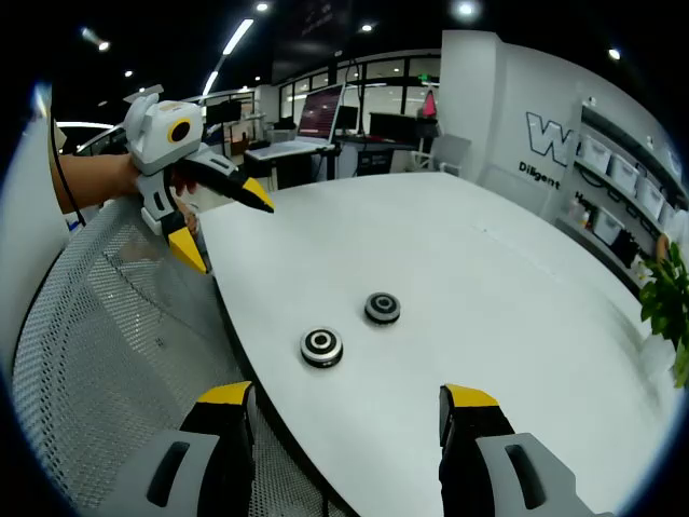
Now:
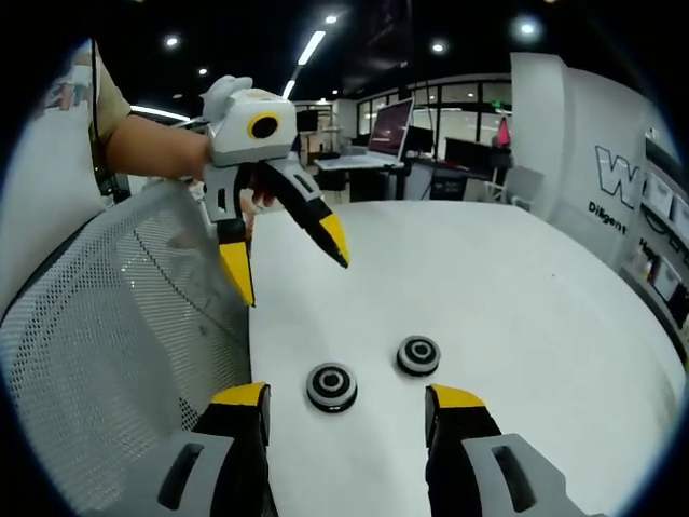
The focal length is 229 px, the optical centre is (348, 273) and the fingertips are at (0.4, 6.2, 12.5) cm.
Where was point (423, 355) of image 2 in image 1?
[386, 306]
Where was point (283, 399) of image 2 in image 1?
[281, 367]
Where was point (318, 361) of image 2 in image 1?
[303, 326]
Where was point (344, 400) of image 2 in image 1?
[334, 354]
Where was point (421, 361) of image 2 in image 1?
[385, 311]
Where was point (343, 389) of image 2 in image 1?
[332, 345]
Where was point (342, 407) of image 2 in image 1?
[333, 361]
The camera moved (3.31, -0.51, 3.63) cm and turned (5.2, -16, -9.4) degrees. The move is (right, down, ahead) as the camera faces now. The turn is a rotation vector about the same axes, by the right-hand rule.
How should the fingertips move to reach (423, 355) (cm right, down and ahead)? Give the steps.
Match in image 1: (386, 306)
Lens distortion: too large to triangulate
Estimated depth ~ 19.2 cm
Right of the camera ~ 6.9 cm
Down from the camera ~ 7.5 cm
From the fingertips = (right, down, depth) - fingertips = (6.9, 7.5, 19.2) - (0.4, 6.2, 12.5) = (6.5, 1.3, 6.7) cm
Between the fingers? no
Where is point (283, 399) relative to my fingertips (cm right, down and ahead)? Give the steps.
Match in image 1: (281, 367)
Lens distortion: noticeable, but triangulation still works here
With the camera's turn undone = (281, 367) rotated by (-5.2, 16, 9.4) degrees = (329, 380)
Shift in x = 329 - 283 = 46 px
Pixels from centre = 329 - 348 = -19 px
Depth = (focal length * move right - pixels from centre * move ahead) / shift = (229 * 3.31 - (-19) * 3.63) / 46 = (757.99 - (-68.97)) / 46 = 826.96 / 46 = 18.0 cm
Right of the camera ~ -5.9 cm
Down from the camera ~ 11.6 cm
From the fingertips = (right, down, depth) - fingertips = (-5.9, 11.6, 18.0) - (0.4, 6.2, 12.5) = (-6.3, 5.4, 5.5) cm
Between the fingers? no
